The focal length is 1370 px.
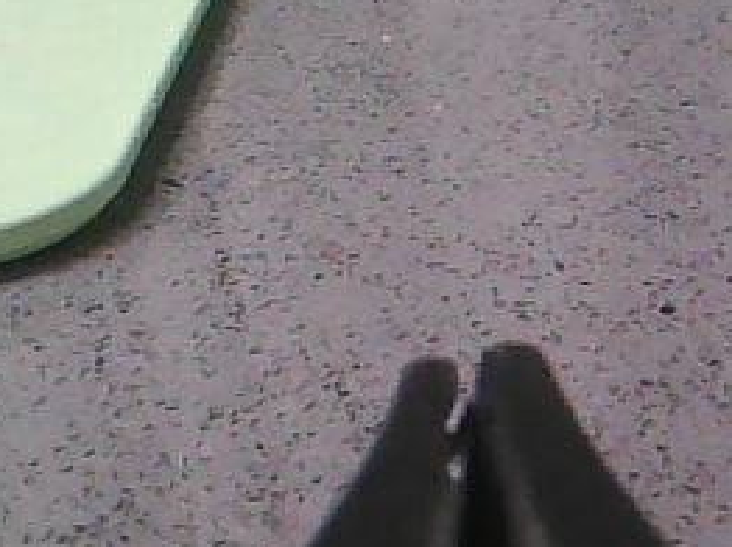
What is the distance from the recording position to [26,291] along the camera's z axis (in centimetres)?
29.9

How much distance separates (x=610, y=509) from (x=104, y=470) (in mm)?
174

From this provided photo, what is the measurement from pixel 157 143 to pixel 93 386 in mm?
98

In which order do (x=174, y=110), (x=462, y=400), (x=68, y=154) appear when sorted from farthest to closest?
1. (x=174, y=110)
2. (x=68, y=154)
3. (x=462, y=400)

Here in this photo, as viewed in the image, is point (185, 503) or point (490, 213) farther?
point (490, 213)

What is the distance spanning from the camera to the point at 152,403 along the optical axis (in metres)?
0.265

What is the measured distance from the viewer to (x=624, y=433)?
9.79 inches

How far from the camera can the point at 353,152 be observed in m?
0.342

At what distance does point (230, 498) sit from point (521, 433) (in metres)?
0.151

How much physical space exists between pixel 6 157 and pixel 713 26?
20.2cm

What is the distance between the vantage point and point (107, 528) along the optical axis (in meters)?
0.239

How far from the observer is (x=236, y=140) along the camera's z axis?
0.352m

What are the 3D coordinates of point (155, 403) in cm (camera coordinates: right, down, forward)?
(-3.9, 2.3, 26.5)

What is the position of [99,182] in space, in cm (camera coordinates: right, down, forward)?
(-5.9, -2.0, 30.9)

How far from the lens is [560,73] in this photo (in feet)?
1.228

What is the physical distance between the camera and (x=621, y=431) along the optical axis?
249 mm

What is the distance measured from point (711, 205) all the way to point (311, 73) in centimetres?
12.5

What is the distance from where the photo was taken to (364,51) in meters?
0.394

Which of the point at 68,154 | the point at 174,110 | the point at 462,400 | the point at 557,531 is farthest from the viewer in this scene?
the point at 174,110

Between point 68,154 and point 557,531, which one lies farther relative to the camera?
point 68,154

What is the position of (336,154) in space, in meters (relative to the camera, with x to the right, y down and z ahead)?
(-0.007, -0.029, 0.343)

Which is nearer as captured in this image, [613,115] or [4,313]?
[4,313]

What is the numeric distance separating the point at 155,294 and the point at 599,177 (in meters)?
0.107
